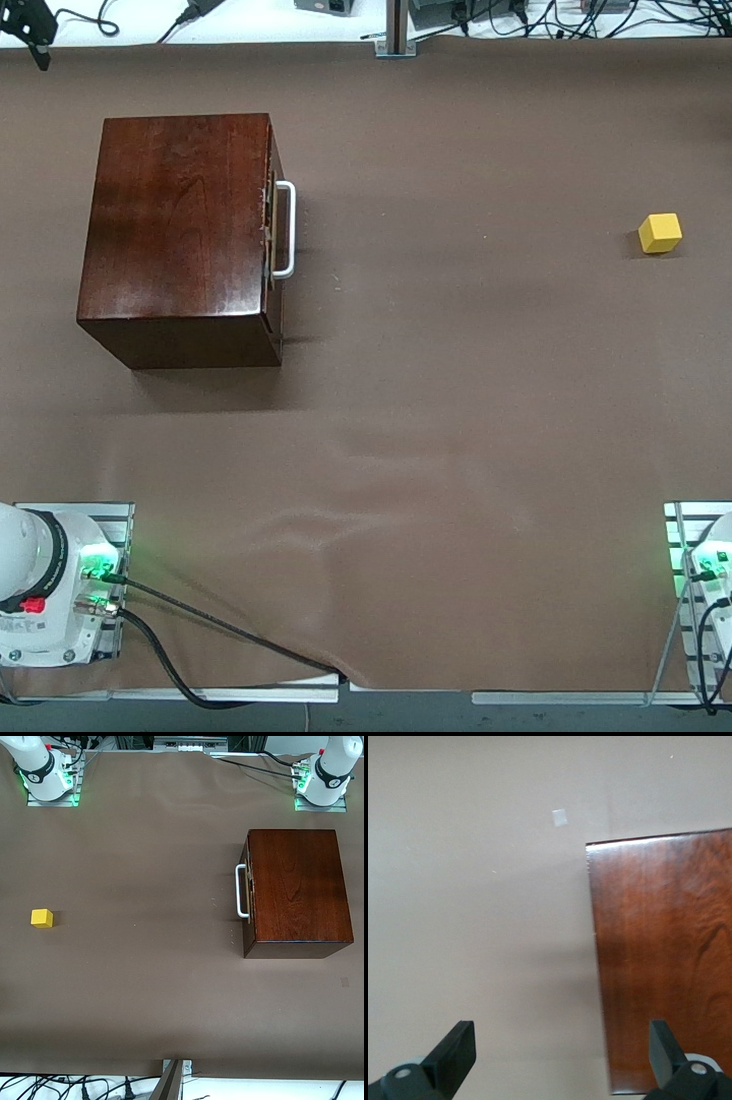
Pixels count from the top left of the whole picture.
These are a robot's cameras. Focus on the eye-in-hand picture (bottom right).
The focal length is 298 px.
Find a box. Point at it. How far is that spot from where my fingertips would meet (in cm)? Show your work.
Where the fingertips would meet: pixel (563, 1032), depth ≈ 16.4 cm
Box: pixel (702, 953), depth ≈ 36.8 cm
Forward = object depth - fingertip depth = 36.8 - 16.4 = 20.4 cm
Right of the fingertips ≈ 16.0 cm
Down from the fingertips ≈ -1.9 cm
Straight-line distance = √(forward² + right² + down²) = √(20.4² + 16.0² + (-1.9)²) = 26.0 cm
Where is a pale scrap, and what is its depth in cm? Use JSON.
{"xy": [558, 816], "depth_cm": 56.2}
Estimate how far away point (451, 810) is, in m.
0.577
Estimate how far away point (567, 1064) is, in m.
0.636
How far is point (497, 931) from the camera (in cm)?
60.6
